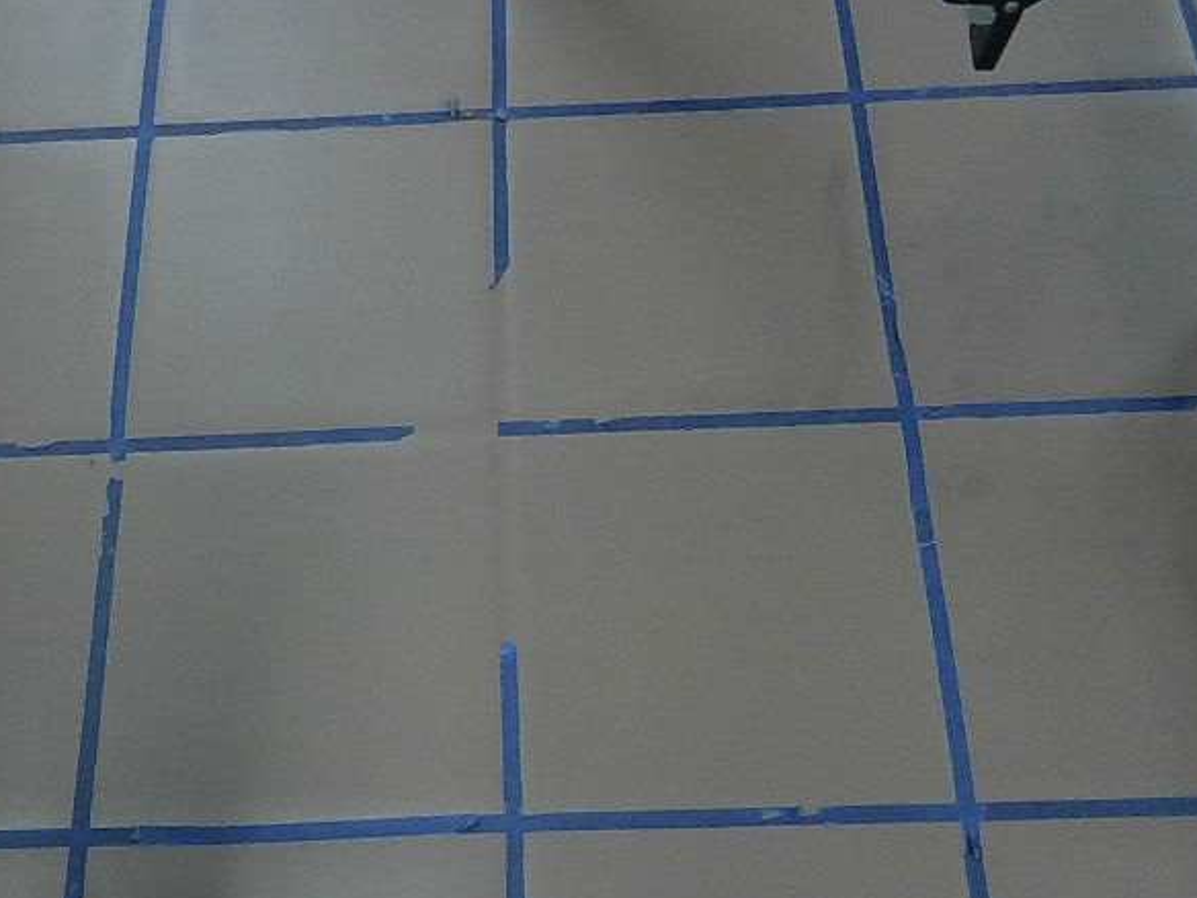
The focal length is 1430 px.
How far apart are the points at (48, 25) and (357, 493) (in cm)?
44.4
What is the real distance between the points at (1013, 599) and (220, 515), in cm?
47.0
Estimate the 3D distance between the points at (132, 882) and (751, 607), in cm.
37.9
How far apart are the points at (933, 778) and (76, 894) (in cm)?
47.3
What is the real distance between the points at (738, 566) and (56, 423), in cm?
43.2
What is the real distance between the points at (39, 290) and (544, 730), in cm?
44.2
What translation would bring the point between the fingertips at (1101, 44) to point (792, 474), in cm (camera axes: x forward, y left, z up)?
30.8, 5.1, -17.2
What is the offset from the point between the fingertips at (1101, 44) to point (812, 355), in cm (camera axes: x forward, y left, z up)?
34.2, 3.1, -9.8
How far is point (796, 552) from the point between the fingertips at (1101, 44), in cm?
36.2
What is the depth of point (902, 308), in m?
0.903
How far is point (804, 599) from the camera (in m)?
0.831
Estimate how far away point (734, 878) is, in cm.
76.7
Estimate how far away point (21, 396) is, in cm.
91.2
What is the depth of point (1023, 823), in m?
0.771
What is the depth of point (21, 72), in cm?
102.7
